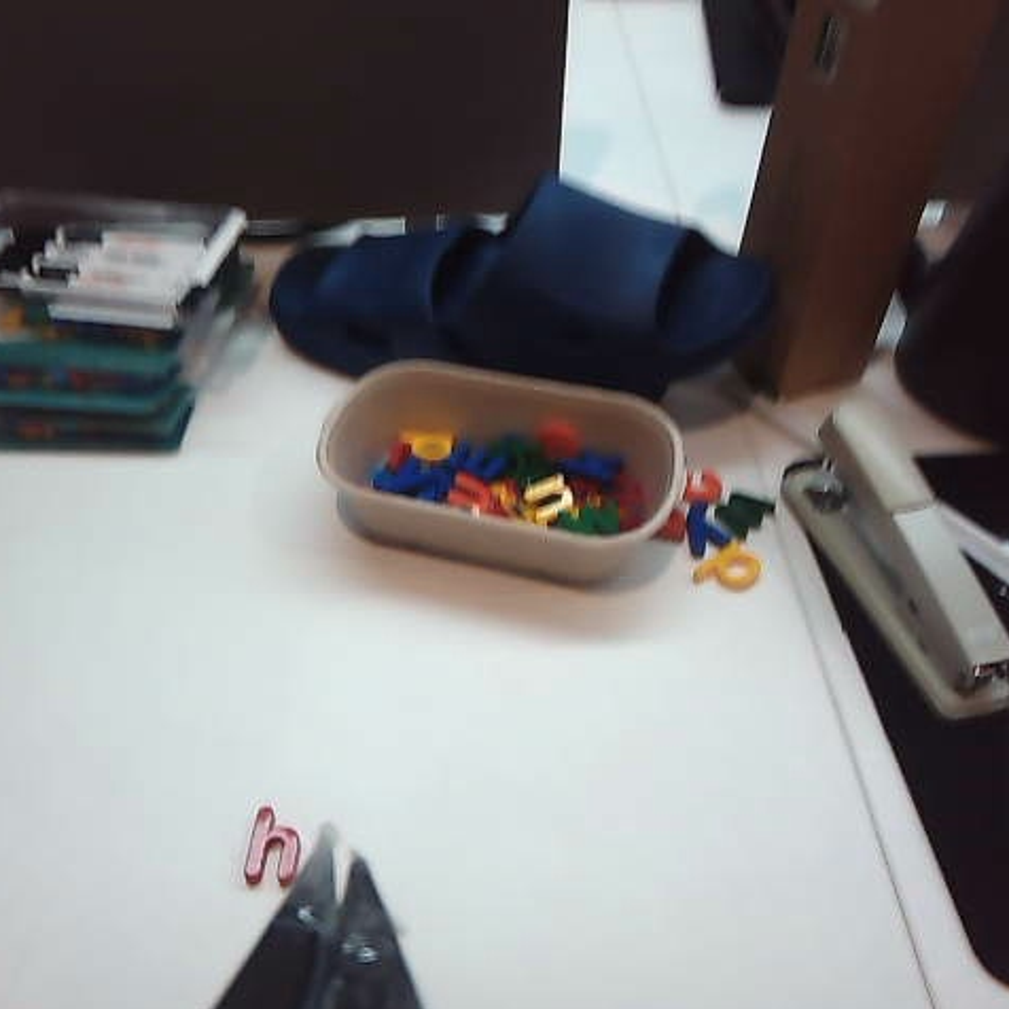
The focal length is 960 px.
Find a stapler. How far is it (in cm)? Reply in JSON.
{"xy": [865, 503], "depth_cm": 47.7}
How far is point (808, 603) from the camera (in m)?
0.490
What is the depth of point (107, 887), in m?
0.396
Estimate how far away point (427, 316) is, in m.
0.579
